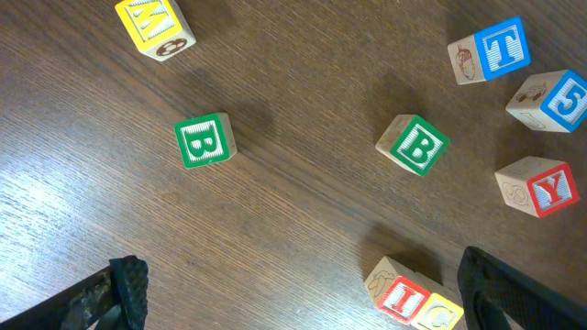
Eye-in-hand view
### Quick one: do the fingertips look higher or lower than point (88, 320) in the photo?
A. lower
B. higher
B. higher

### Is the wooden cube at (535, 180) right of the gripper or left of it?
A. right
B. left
A. right

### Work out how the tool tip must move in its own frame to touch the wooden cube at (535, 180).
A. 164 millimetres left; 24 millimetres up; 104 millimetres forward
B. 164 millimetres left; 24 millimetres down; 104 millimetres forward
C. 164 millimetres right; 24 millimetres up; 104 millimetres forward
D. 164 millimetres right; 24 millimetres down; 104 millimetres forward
D. 164 millimetres right; 24 millimetres down; 104 millimetres forward

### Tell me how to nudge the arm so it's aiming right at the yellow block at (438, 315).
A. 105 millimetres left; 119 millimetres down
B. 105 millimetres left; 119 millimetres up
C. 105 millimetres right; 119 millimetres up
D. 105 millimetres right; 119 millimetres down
D. 105 millimetres right; 119 millimetres down

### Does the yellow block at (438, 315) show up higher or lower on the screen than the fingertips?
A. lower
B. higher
A. lower

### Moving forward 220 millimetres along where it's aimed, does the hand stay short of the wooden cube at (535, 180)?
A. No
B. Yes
A. No

